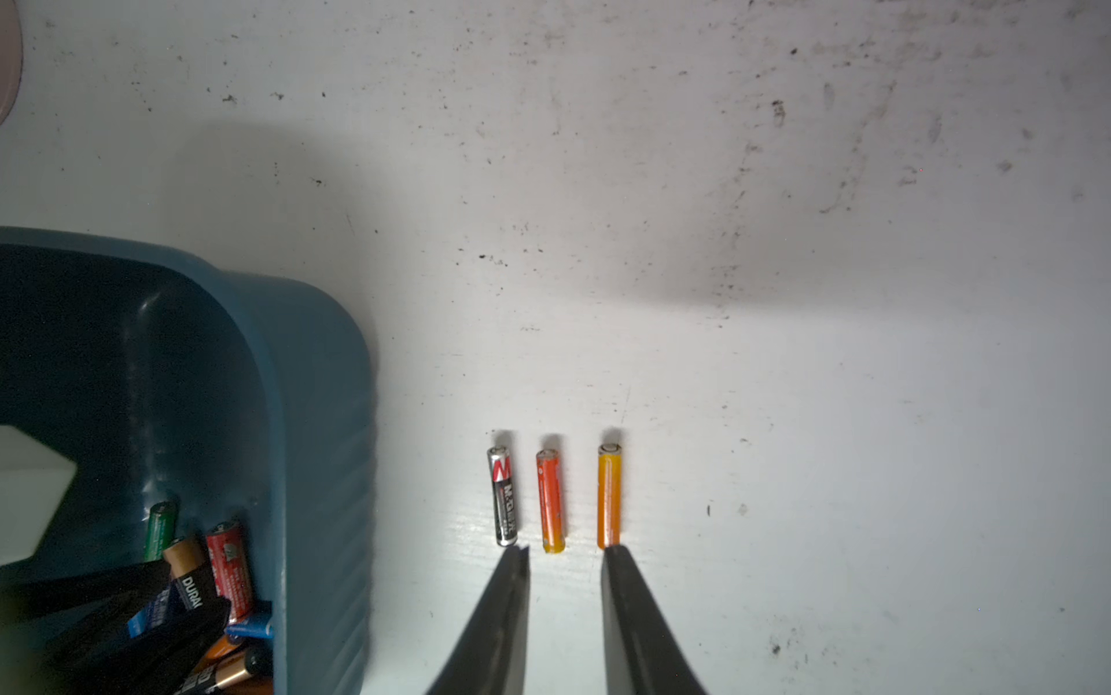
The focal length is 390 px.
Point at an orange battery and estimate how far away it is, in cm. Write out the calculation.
Pixel: (550, 457)
Endpoints: (547, 449), (554, 553)
Apparent size = √((554 - 547)² + (553 - 449)²) = 104 px
Actual size ≈ 4.5 cm
Depth = focal length × actual size / apparent size = 390 × 4.5 / 104 = 16.9 cm
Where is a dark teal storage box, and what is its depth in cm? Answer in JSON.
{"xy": [191, 375], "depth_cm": 20.4}
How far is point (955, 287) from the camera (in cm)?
14.6
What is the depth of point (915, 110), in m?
0.142
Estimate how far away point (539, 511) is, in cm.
18.4
